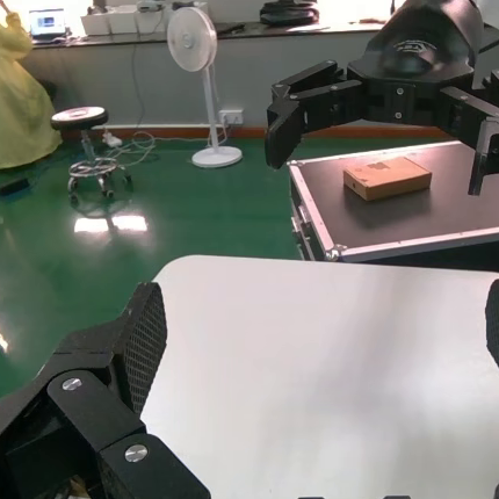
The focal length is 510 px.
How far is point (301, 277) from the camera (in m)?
0.79
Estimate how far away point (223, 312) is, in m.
0.73
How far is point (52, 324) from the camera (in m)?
1.94
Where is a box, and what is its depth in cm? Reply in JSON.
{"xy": [378, 180], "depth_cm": 158.3}
